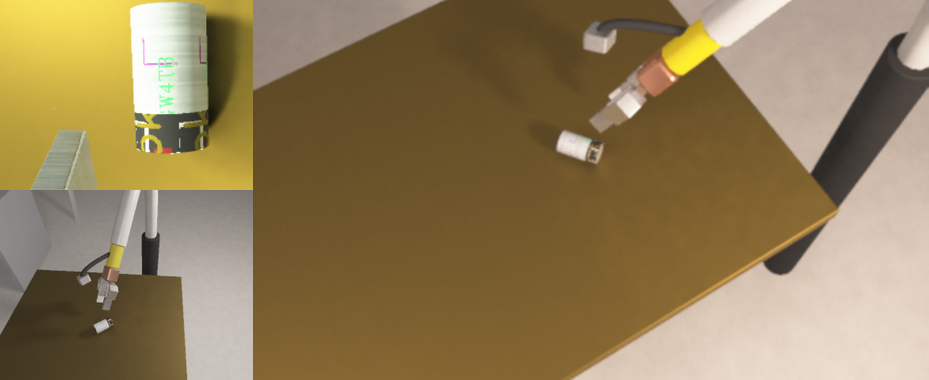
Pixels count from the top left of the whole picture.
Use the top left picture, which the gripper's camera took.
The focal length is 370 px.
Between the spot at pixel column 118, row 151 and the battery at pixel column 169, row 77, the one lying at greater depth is the spot at pixel column 118, row 151.
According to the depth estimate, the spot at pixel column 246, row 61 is 158mm from the camera.
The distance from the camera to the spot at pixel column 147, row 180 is 194mm.
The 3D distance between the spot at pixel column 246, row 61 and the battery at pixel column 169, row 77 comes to 38mm.
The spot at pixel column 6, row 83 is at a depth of 255mm.
